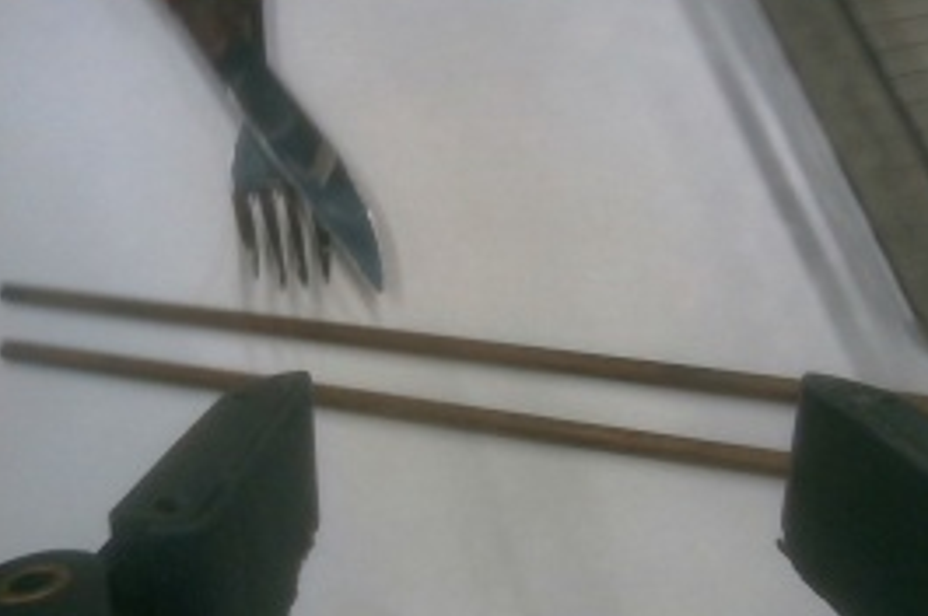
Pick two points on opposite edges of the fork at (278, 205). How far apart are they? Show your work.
Real span: about 1.8 cm
Edge pixels: (240, 225), (300, 195)
Apparent span = sqrt((300 - 240)^2 + (225 - 195)^2) = 67 px
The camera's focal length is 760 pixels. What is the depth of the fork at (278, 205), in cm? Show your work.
Depth = focal length * real span / apparent span = 760 * 1.8 / 67 = 20.4 cm
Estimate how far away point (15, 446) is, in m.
0.181
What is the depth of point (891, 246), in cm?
21.4
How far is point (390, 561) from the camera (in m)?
0.181
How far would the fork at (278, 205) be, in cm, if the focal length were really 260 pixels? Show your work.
Depth = focal length * real span / apparent span = 260 * 1.8 / 67 = 7.0 cm
